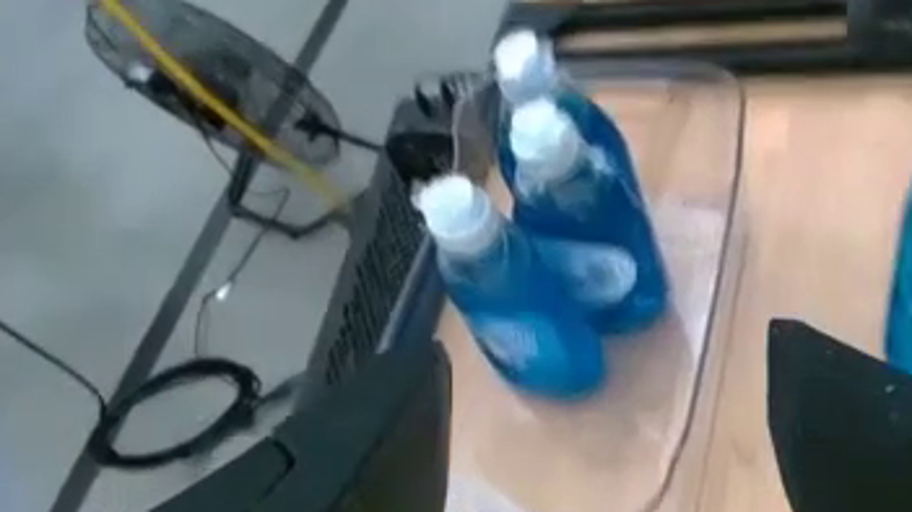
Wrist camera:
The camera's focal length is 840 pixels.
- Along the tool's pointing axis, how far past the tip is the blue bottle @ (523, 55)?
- 309 millimeters
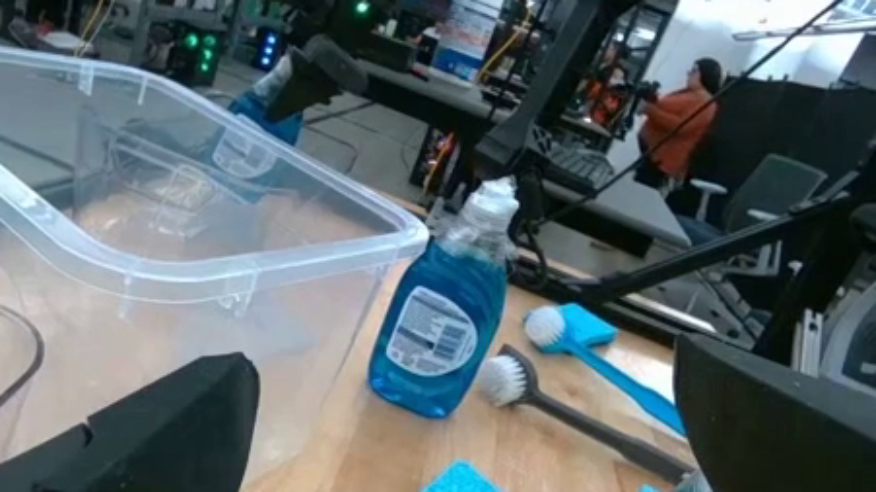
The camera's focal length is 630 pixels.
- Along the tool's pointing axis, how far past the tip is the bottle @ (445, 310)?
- 273 millimeters
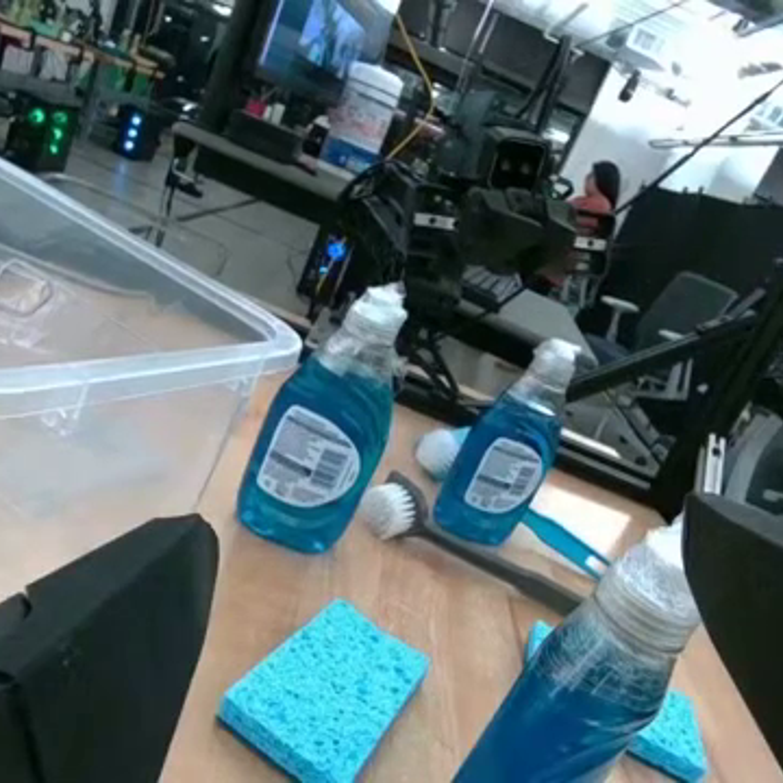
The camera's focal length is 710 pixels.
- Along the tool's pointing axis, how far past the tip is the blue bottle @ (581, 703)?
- 70 millimeters
